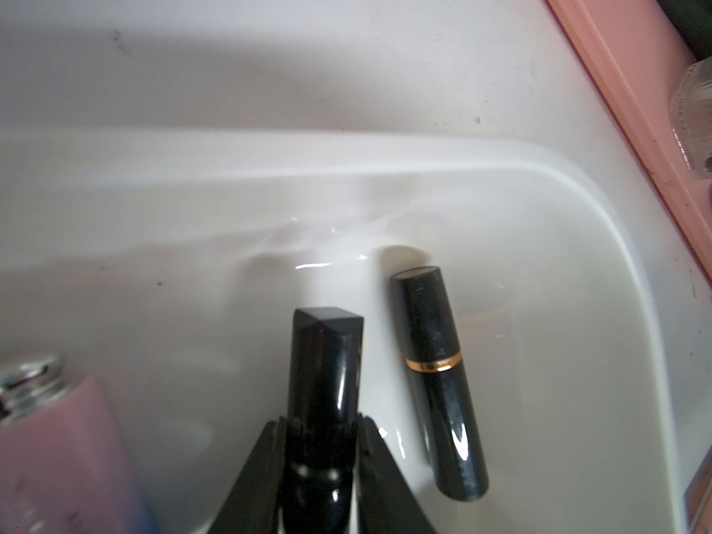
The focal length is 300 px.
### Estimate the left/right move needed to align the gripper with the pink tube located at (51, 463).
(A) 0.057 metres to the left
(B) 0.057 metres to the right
A

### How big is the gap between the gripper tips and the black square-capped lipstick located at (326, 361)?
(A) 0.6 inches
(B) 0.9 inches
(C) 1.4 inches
C

